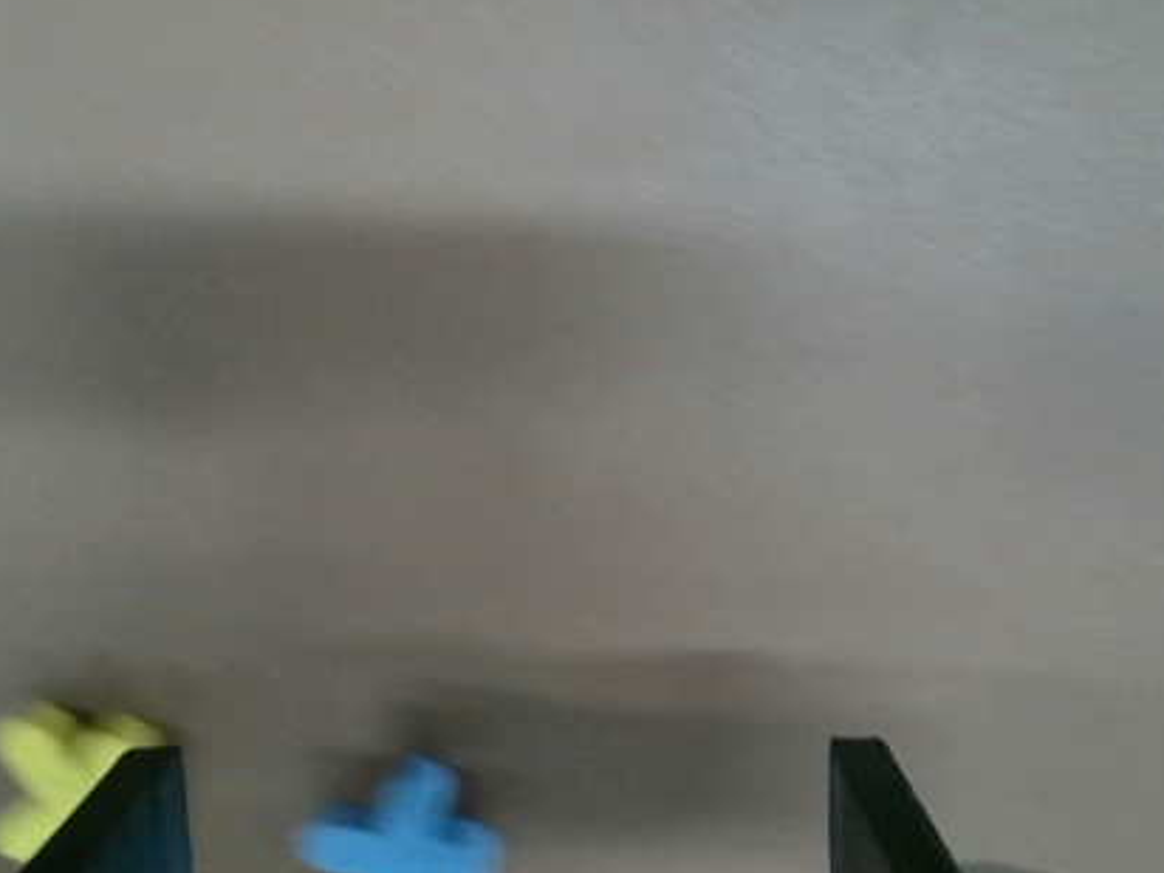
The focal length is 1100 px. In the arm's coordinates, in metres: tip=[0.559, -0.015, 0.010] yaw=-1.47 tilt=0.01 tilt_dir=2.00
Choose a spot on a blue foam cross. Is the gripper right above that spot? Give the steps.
Blue foam cross: at (402, 851)
Going straight down, the gripper lands at: (514, 716)
Offset right in the picture ≈ -0.018 m
Offset up in the picture ≈ -0.020 m
Picture right, in the arm's axes = (cos(yaw), sin(yaw)) = (cos(-1.47), sin(-1.47)) = (0.101, -0.995)
Picture up, in the arm's axes = (-sin(yaw), cos(yaw)) = (0.995, 0.101)
Move = offset right * picture right + offset up * picture up = -0.018 * (0.101, -0.995) + (-0.020) * (0.995, 0.101) = (-0.022, 0.016) m
Target = tip + move = (0.559, -0.015) + (-0.022, 0.016) = (0.537, 0.001) m
Length of the move = sqrt((-0.022)^2 + 0.016^2) = 0.027 m
Lined up (within 0.02 m)? 0.027 >= 0.02, so no
